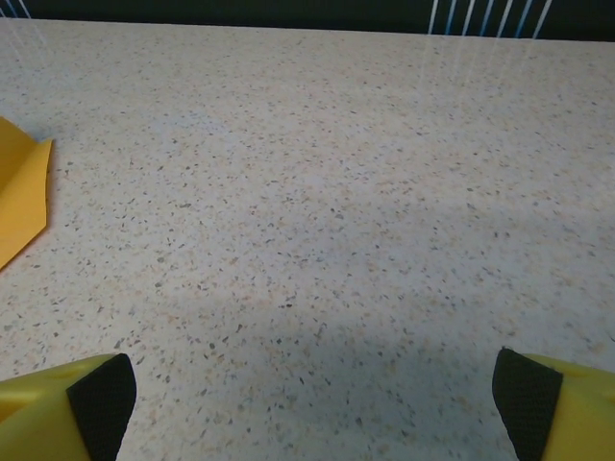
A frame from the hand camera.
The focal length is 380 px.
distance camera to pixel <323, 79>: 35.0 cm
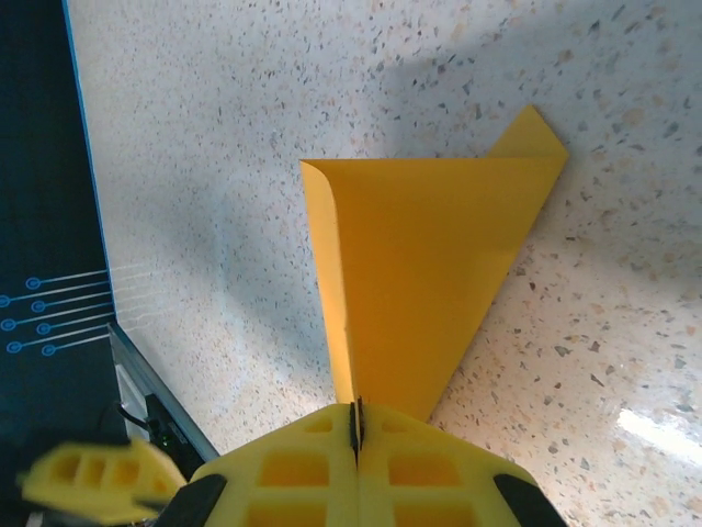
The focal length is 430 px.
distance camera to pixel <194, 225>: 33.3 cm
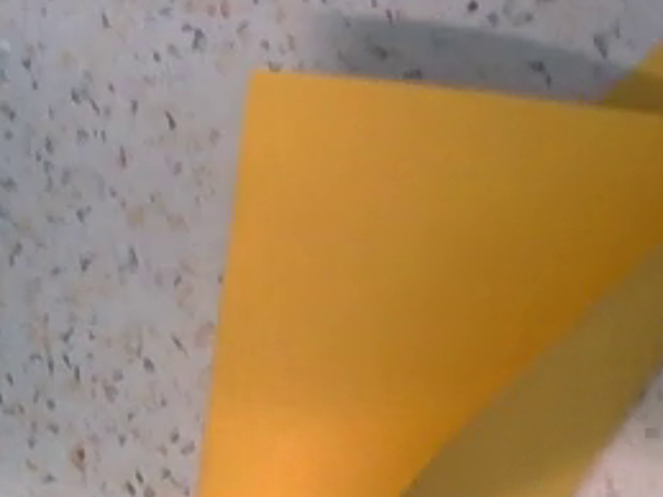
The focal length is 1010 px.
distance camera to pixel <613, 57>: 15.9 cm
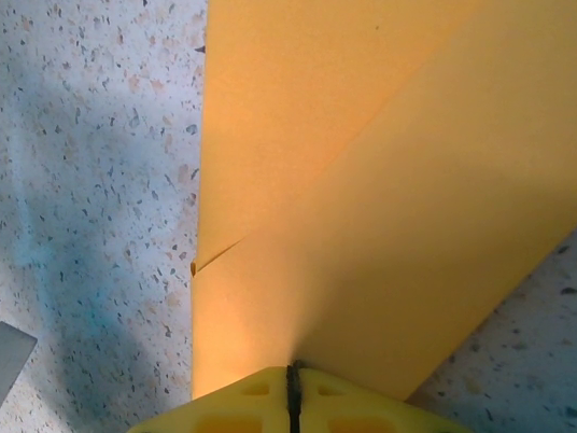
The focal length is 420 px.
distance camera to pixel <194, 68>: 9.2 cm
